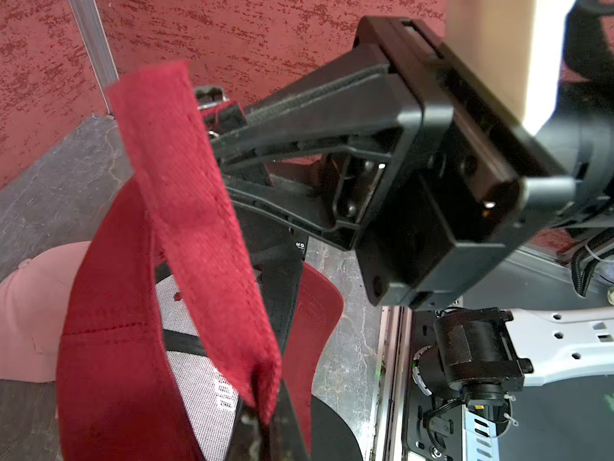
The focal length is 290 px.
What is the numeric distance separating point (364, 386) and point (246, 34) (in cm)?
55.0

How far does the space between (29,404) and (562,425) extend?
701 millimetres

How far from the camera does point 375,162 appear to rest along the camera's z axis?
0.350ft

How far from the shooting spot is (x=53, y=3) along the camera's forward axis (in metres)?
0.45

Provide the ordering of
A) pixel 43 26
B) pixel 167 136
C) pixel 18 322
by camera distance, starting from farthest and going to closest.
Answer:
pixel 43 26, pixel 18 322, pixel 167 136

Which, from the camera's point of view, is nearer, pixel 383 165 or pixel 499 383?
pixel 383 165

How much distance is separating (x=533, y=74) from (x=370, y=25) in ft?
0.19

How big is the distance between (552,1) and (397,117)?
0.147 ft

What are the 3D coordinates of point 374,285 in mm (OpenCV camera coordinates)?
(27, 21, 124)

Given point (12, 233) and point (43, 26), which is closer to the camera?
point (12, 233)

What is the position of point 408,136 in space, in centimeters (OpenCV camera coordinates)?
(3.2, -2.8, 9.8)

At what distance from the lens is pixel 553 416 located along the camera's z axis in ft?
1.48

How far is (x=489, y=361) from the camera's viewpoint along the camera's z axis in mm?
315

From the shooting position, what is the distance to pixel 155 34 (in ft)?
1.70

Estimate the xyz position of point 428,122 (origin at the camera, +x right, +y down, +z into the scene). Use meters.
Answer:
(0.037, -0.031, 0.096)

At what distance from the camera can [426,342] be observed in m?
0.47

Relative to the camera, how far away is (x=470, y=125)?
0.10 m

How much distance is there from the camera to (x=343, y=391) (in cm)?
40.5

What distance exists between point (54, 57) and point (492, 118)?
2.330ft

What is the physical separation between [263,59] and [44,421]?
58.8 cm

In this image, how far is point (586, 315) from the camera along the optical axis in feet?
1.03

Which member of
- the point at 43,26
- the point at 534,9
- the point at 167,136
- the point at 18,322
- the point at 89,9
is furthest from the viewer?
the point at 89,9

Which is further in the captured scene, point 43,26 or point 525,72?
point 43,26
